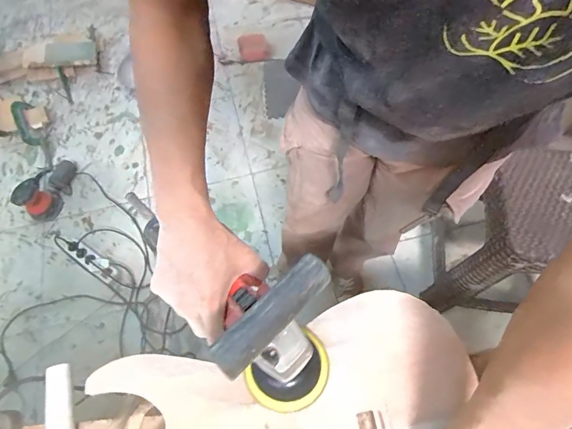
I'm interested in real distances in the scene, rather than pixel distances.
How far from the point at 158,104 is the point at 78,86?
1.450m

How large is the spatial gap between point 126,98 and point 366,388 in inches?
58.73

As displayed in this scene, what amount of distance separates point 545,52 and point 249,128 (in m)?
1.345

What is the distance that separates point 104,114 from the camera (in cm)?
149.0

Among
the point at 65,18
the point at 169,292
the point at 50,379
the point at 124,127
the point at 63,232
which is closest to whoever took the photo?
the point at 169,292

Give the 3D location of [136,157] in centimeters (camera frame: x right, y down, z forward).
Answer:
(-57.7, -21.8, 140.1)

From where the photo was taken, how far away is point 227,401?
0.415 meters

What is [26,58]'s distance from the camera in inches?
55.92

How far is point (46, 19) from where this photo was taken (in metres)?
1.749

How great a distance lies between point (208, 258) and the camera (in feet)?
1.206

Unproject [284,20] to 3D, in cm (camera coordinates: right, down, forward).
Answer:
(-1.1, -88.1, 167.2)

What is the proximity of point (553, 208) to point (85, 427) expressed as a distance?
93.6cm

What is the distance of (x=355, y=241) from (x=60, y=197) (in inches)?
41.42

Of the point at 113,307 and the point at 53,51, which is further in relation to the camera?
the point at 53,51

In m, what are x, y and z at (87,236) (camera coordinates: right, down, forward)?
(-0.671, 0.076, 1.226)

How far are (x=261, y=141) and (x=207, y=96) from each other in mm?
1047

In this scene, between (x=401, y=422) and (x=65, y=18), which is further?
(x=65, y=18)

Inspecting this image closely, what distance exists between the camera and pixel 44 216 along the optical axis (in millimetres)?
1277

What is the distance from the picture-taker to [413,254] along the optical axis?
1.243m

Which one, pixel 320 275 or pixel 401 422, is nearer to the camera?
pixel 320 275

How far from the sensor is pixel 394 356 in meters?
0.437

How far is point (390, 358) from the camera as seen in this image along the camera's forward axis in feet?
1.434

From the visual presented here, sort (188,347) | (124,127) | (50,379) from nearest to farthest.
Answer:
(50,379) < (188,347) < (124,127)
